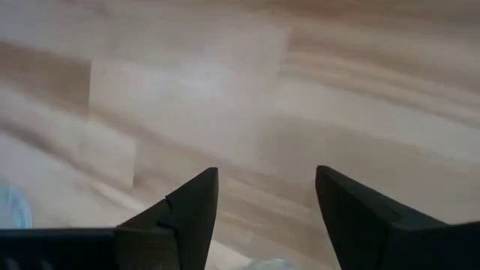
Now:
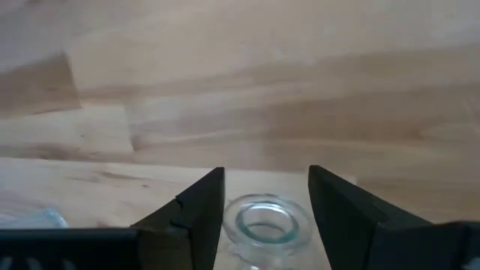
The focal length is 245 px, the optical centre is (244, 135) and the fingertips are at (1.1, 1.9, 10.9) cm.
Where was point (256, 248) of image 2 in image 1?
out of view
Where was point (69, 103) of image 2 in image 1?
[77, 110]
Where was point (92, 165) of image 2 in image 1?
[81, 175]
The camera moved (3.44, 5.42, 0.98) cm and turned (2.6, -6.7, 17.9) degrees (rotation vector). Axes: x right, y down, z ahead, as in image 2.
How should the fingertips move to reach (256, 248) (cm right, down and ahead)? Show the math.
Same point in image 1: out of view, so can't triangulate
Depth by eye: about 14.5 cm
Right of the camera = (x - centre x) * depth / focal length = (256 - 244) * 14.5 / 245 = 0.7 cm
Down from the camera = (y - centre y) * depth / focal length = (248 - 135) * 14.5 / 245 = 6.7 cm
From the fingertips = (right, down, depth) - fingertips = (0.7, 6.7, 14.5) - (1.1, 1.9, 10.9) = (-0.4, 4.8, 3.6) cm
Would the fingertips close on that exact spot? no
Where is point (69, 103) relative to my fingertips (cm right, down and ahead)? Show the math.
Same point in image 1: (77, 110)
Lens distortion: small
Corrected for the turn = (77, 110) rotated by (-2.6, 6.7, -17.9) degrees = (118, 167)
Shift in y = 167 - 103 = 64 px
Pixels from centre = 167 - 135 = 32 px
Depth = (focal length * move down - pixels from centre * move ahead) / shift = (245 * 5.42 - 32 * 0.98) / 64 = (1327.9 - 31.36) / 64 = 1296.54 / 64 = 20.3 cm
Right of the camera: about -14.7 cm
Down from the camera: about -2.7 cm
From the fingertips = (right, down, depth) - fingertips = (-14.7, -2.7, 20.3) - (1.1, 1.9, 10.9) = (-15.8, -4.6, 9.4) cm
Would the fingertips close on that exact spot? no
